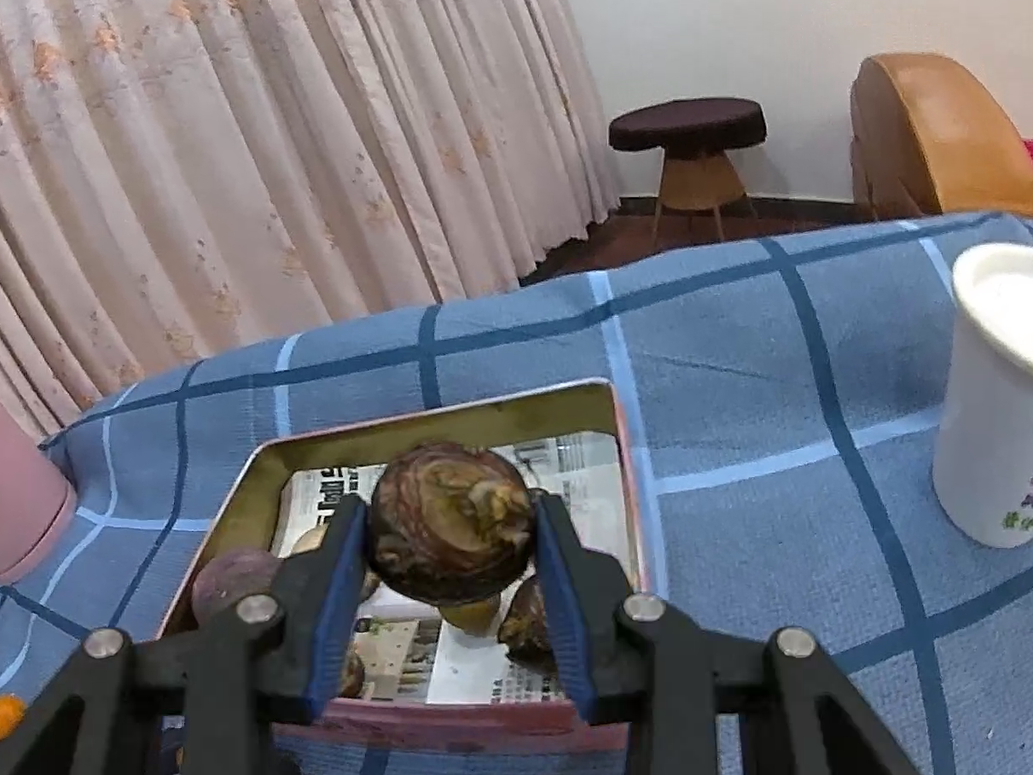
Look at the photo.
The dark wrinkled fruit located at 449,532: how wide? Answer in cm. 3.4 cm
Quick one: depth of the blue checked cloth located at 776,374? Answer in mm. 221 mm
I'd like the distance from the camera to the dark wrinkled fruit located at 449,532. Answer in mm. 103 mm
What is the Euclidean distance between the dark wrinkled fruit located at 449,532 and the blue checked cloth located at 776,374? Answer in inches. 8.0 in
